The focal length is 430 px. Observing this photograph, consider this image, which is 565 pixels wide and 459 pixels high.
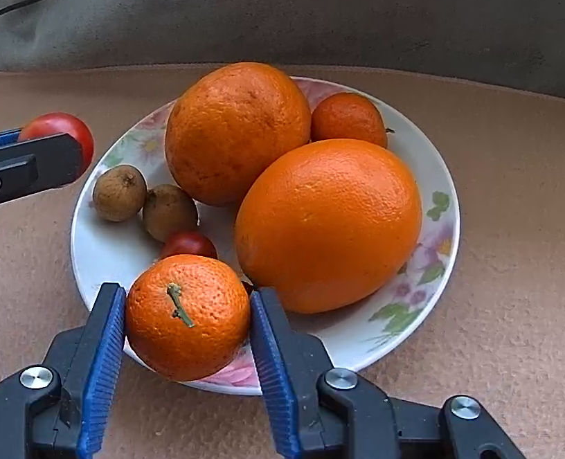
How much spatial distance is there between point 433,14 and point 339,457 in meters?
0.23

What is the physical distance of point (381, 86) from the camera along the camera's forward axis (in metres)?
0.26

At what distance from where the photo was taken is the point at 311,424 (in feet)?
0.25

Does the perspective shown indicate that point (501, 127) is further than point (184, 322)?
Yes

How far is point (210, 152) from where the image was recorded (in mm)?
171

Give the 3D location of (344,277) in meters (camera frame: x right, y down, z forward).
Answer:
(0.022, 0.017, 0.149)

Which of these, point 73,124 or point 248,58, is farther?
point 248,58

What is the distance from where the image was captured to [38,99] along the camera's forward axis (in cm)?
30.1

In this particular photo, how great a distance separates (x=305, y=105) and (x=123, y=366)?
144 mm

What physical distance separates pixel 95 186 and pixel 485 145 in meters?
0.22

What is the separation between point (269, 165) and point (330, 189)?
0.144ft

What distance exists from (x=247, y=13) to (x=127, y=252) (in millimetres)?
155

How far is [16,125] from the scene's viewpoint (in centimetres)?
28.6

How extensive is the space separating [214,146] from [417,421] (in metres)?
0.13

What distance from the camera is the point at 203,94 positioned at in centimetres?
17.0

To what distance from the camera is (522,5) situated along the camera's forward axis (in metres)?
0.20

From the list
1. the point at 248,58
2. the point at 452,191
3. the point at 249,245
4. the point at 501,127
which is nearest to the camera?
the point at 249,245

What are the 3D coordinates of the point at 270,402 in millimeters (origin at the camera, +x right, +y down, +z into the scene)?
(-1, 41, 96)

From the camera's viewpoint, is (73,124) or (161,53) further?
(161,53)

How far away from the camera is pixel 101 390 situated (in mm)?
81

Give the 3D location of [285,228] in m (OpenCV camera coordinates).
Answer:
(0.001, 0.000, 0.147)

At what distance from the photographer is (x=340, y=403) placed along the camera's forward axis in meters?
0.08

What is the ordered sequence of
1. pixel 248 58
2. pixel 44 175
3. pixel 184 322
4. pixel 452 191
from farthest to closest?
pixel 248 58 > pixel 452 191 > pixel 44 175 > pixel 184 322
